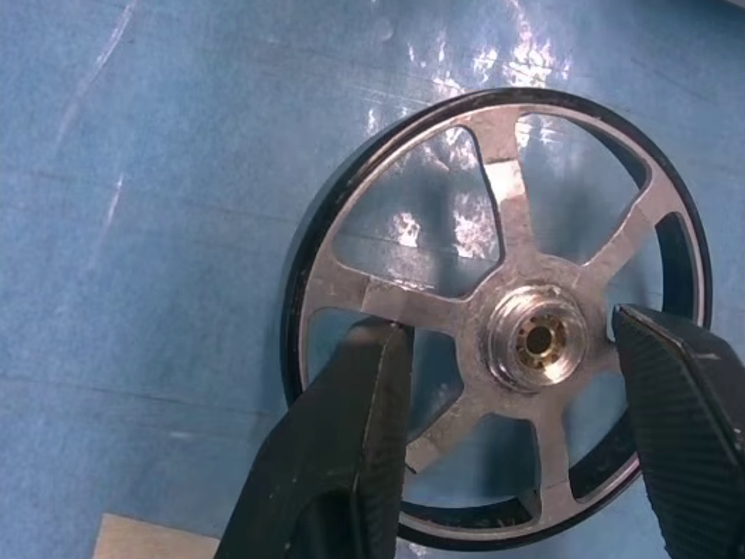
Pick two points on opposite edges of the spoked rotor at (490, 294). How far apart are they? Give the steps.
Real size ≈ 8.6 cm
Endpoints: (366, 146), (637, 469)
Size in pixels = √((637 - 366)² + (469 - 146)²) = 422 px
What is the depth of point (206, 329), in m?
0.11
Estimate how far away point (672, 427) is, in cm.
7.8
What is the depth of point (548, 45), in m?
0.13
